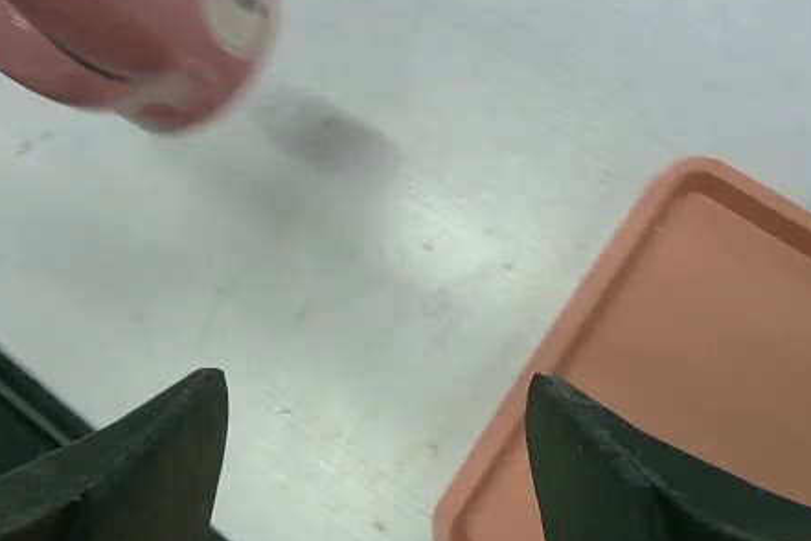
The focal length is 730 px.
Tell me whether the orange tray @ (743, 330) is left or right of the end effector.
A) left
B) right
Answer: B
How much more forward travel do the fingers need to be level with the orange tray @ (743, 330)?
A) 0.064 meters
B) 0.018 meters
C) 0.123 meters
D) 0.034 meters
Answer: C
